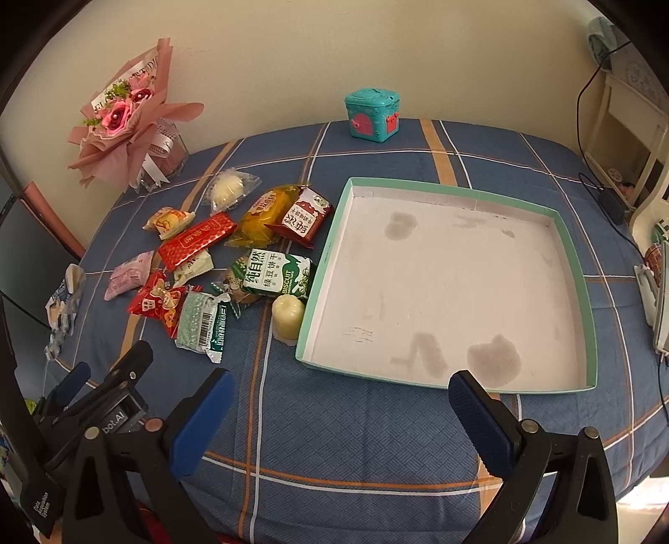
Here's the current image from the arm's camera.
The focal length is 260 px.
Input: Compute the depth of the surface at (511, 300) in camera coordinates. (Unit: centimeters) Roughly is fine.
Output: 22cm
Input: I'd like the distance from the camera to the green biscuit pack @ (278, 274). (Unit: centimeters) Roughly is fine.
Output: 24cm
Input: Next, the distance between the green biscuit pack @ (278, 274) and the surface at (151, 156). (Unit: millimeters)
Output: 458mm
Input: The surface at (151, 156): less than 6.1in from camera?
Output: no
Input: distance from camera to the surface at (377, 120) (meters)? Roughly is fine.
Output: 0.35m
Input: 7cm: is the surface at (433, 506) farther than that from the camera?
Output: yes
